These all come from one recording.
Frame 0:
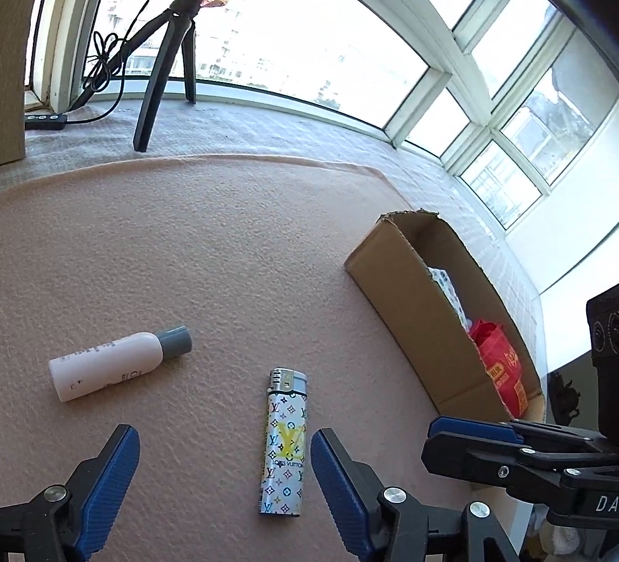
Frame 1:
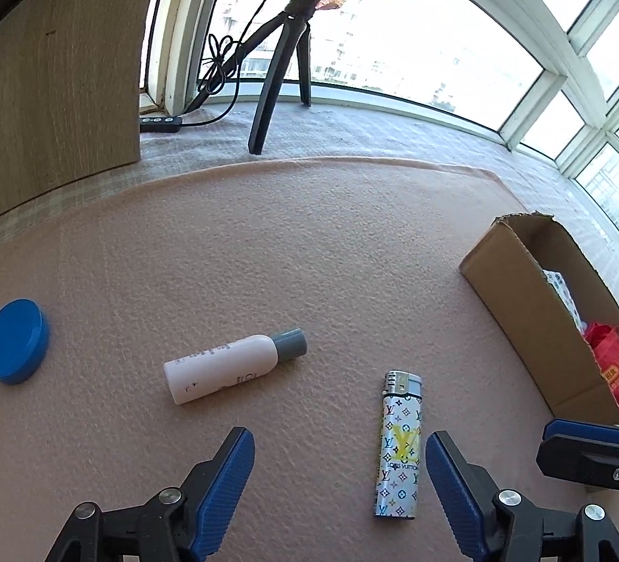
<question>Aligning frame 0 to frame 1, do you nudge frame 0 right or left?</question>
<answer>Right.</answer>
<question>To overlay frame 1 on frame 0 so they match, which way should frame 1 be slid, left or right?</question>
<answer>Left.</answer>
